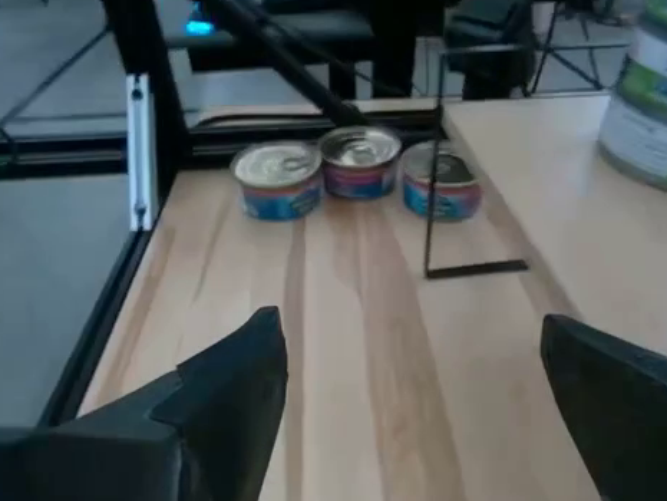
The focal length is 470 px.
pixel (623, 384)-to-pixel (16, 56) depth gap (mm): 3534
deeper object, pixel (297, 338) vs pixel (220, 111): pixel (220, 111)
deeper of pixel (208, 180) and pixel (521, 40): pixel (208, 180)
